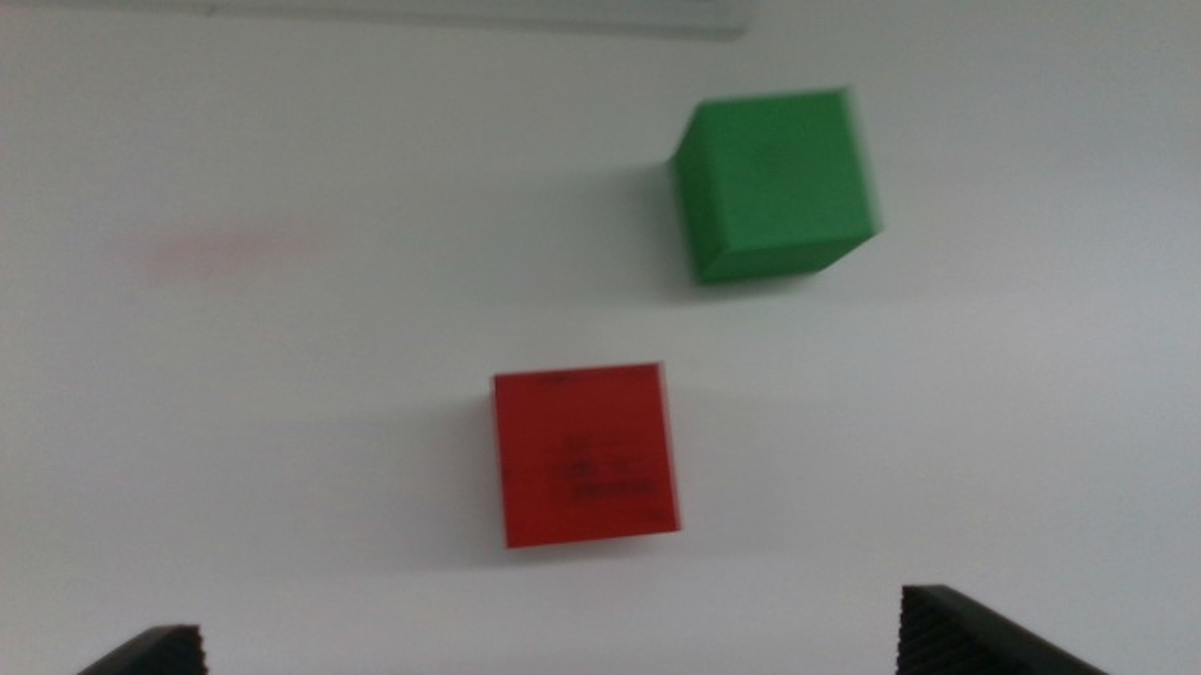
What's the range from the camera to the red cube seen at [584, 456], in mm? roughly 237 mm
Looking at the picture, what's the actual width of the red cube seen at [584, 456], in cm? roughly 4.8 cm
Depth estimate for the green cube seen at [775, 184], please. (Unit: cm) roughly 26.2 cm
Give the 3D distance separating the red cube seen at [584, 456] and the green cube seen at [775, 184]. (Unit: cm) roughly 10.3 cm
